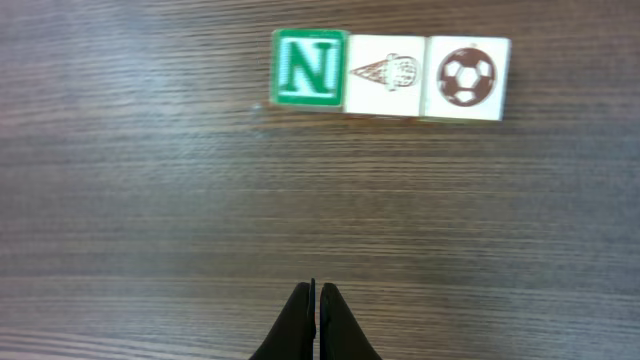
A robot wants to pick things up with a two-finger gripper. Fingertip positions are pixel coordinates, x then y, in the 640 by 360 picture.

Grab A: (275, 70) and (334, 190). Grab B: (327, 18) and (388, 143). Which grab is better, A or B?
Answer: B

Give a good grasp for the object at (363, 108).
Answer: [[375, 143], [387, 25]]

